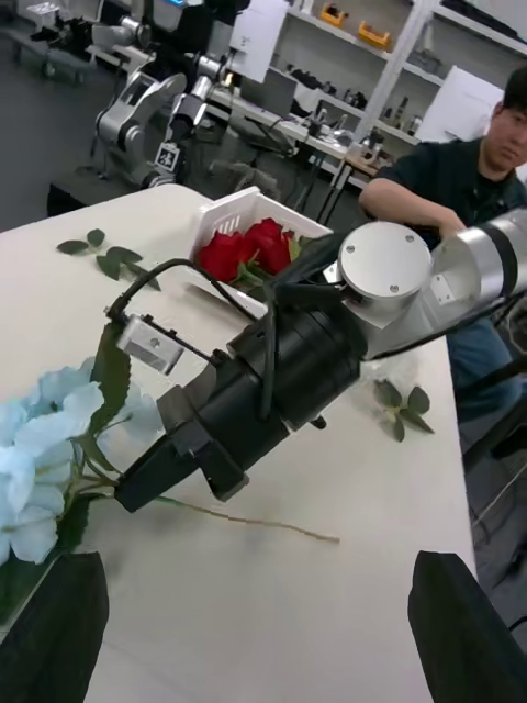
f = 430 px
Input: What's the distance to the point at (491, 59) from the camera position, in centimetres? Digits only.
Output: 453
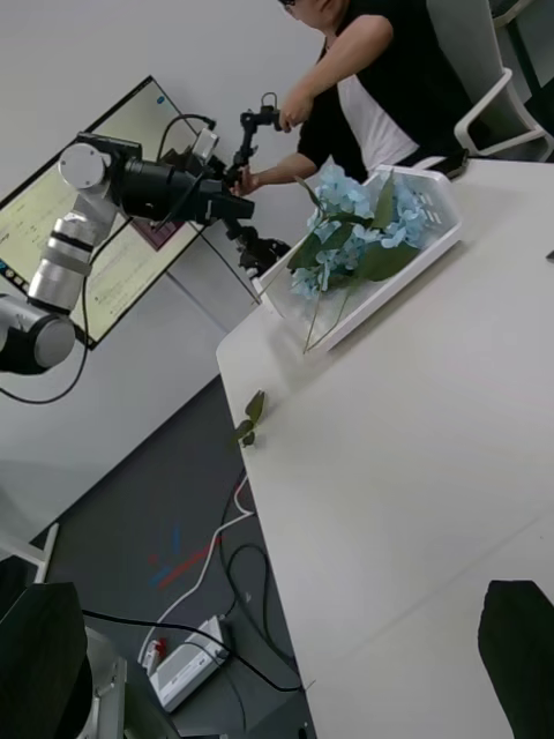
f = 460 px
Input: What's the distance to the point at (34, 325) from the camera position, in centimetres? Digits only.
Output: 66
